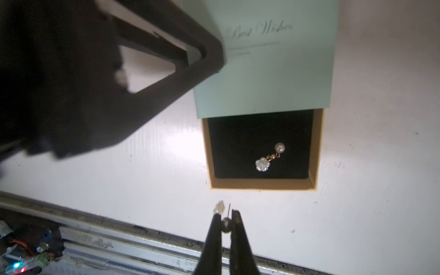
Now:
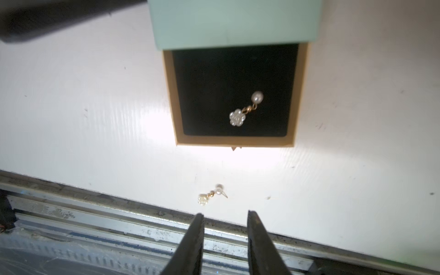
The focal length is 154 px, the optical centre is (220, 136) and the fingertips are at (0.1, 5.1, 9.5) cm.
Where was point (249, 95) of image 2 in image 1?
[272, 145]
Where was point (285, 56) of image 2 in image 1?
[303, 115]
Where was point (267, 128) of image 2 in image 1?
[290, 171]
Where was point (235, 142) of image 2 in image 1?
[261, 185]
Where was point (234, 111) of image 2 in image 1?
[260, 159]
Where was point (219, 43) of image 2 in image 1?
[247, 112]
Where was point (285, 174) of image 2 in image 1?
[308, 208]
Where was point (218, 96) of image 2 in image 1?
[245, 147]
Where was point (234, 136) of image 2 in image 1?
[260, 178]
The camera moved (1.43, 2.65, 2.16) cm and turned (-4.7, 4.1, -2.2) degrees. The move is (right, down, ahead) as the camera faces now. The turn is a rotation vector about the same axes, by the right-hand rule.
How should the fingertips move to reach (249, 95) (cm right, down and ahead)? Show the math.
In image 1: (272, 145)
Lens distortion: small, but non-square pixels can throw off triangulation
Depth by eye ≈ 11.9 cm
Right of the camera ≈ 2.2 cm
Down from the camera ≈ -3.0 cm
Offset = (right, down, depth) - fingertips = (2.2, -3.0, 11.9) - (0.1, 5.1, 9.5) = (2.1, -8.1, 2.4) cm
Between the fingers? no
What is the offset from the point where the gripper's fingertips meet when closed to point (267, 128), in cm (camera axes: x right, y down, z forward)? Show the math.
In image 1: (290, 171)
Lens distortion: small
Corrected for the turn = (290, 171) rotated by (4.7, -4.1, 2.2) degrees = (275, 159)
Shift in y = 159 - 128 = 31 px
Pixels from centre = 159 - 136 = 23 px
Depth = (focal length × move down - pixels from centre × move ahead) / shift = (154 × 2.65 - 23 × 2.16) / 31 = (408.1 - 49.68) / 31 = 358.42 / 31 = 11.6 cm
Right of the camera = (x - centre x) × depth / focal length = (267 - 220) × 11.6 / 154 = 3.5 cm
Down from the camera = (y - centre y) × depth / focal length = (128 - 136) × 11.6 / 154 = -0.6 cm
Offset = (right, down, depth) - fingertips = (3.5, -0.6, 11.6) - (0.1, 5.1, 9.5) = (3.4, -5.7, 2.1) cm
Between the fingers? no
